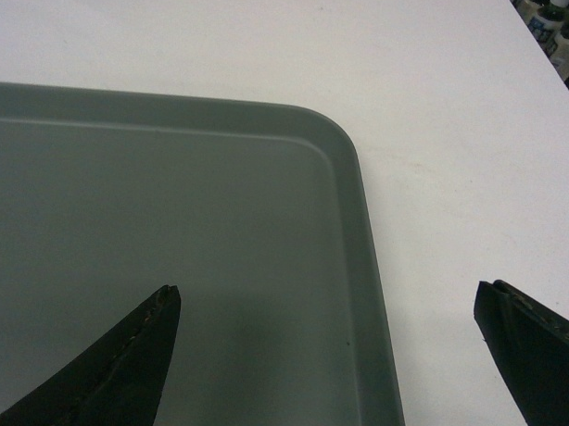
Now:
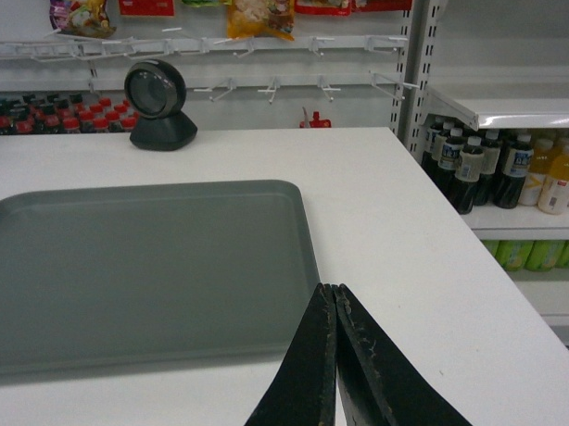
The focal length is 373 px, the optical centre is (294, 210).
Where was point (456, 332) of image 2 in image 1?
out of view
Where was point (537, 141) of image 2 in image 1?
out of view
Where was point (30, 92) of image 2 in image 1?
out of view
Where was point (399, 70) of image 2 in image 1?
out of view
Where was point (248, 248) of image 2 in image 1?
[227, 320]
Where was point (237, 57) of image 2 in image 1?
out of view
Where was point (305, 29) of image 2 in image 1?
out of view
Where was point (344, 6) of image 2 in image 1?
out of view
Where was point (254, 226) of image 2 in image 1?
[246, 238]
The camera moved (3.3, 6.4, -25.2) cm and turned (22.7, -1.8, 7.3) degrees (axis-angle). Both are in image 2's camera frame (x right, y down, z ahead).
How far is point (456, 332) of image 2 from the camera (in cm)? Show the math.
Same point in image 1: out of view, so can't triangulate
Depth by eye ≈ 28.6 cm
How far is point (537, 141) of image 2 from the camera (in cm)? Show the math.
Same point in image 1: out of view, so can't triangulate
Depth by eye ≈ 100.5 cm
